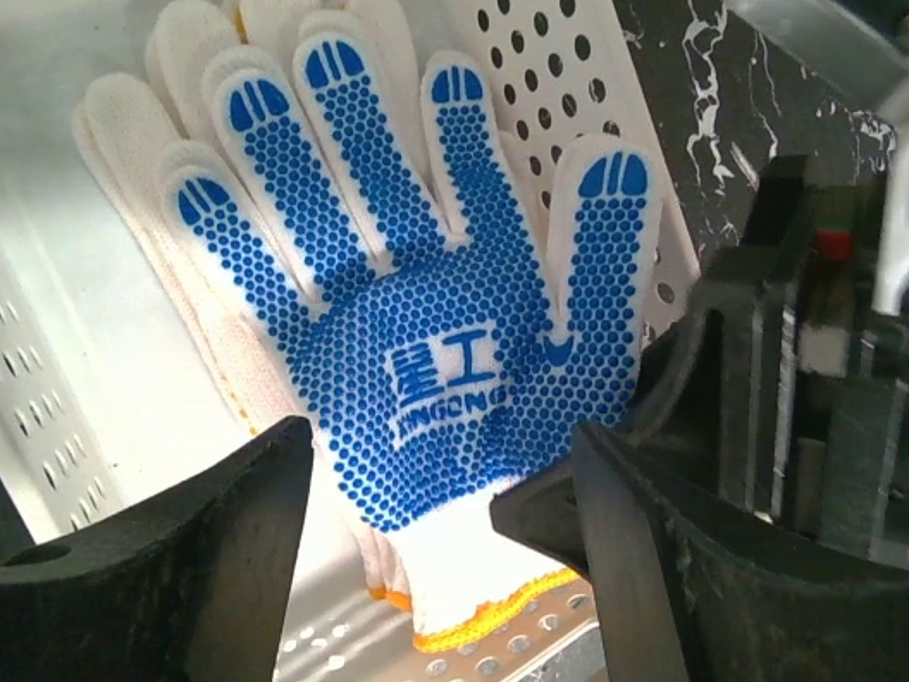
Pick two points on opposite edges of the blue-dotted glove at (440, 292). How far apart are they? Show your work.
True span ≈ 13.1 cm
Endpoints: (291, 380), (646, 171)
Span in the image = √((646 - 291)² + (380 - 171)²) = 412 px
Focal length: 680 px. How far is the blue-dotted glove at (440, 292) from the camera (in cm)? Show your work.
Depth = focal length × true span / span in the image = 680 × 13.1 / 412 = 21.6 cm
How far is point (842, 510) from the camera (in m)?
0.132
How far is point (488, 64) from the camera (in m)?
0.267
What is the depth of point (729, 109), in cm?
34.5
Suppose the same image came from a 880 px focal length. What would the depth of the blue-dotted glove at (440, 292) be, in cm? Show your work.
Depth = focal length × true span / span in the image = 880 × 13.1 / 412 = 28.0 cm
